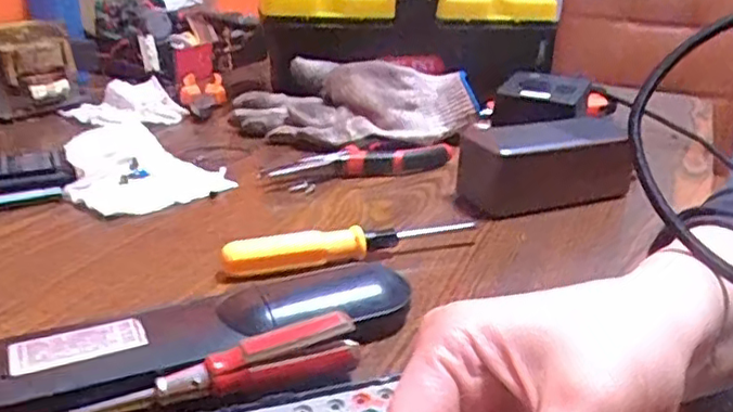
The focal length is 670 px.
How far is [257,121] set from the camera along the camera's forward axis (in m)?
0.611

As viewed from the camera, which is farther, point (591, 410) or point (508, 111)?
point (508, 111)

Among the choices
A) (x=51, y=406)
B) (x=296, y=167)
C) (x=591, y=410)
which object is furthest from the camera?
(x=296, y=167)

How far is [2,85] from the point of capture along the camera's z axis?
63.5 centimetres

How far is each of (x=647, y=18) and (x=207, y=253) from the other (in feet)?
3.997

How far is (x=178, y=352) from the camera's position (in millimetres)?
294

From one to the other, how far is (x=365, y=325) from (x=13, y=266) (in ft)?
0.679

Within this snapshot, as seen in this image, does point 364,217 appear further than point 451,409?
Yes

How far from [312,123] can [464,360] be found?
426 mm

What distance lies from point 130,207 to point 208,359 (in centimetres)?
22.0

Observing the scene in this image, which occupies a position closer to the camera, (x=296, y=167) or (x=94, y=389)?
(x=94, y=389)

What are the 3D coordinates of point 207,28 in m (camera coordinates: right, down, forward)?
(-0.199, -0.222, 0.847)

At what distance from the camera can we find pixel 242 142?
59.5cm

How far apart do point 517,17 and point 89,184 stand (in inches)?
16.69

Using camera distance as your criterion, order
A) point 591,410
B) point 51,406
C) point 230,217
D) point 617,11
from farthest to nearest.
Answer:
point 617,11 → point 230,217 → point 51,406 → point 591,410

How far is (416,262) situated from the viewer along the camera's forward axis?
0.410 m

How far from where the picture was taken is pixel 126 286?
0.370 metres

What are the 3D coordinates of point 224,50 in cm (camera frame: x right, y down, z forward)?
(-16.3, -17.9, 77.8)

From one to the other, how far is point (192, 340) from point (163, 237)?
14.4 cm

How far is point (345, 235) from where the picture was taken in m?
0.399

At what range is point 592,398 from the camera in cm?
18.1

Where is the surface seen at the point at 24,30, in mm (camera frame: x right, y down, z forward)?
(-318, -163, 627)

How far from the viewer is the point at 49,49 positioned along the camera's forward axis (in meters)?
0.637
